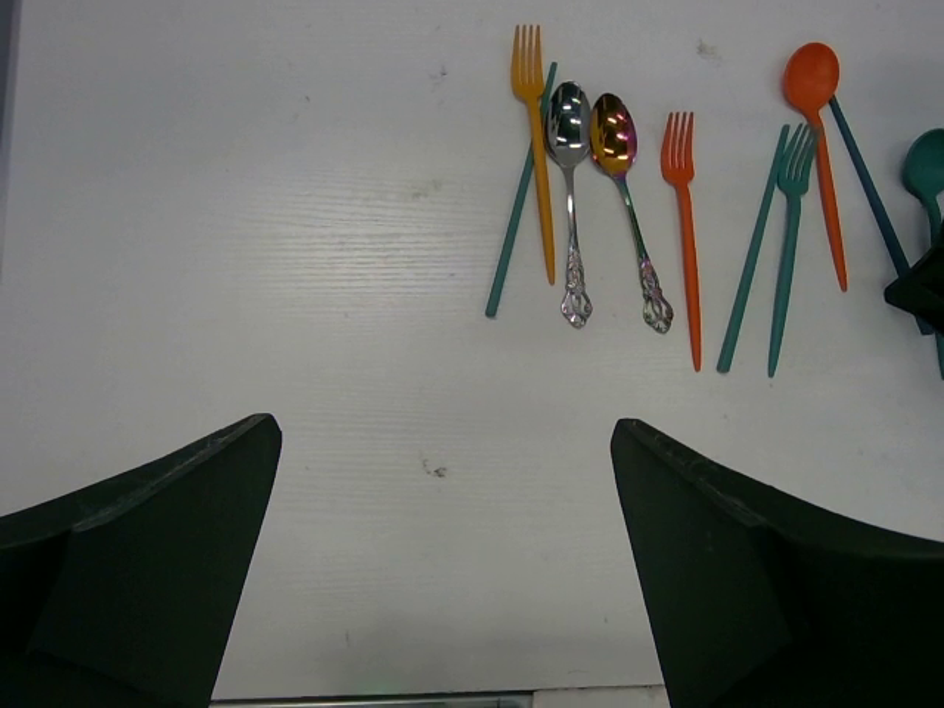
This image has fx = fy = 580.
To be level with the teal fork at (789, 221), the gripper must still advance 250 mm.
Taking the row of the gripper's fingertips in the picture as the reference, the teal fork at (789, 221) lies above it.
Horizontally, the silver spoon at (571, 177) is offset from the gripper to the right.
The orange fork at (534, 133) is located 303 mm from the end effector's fingertips.
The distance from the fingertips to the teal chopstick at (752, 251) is 335 mm.
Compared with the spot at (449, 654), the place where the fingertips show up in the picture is higher.
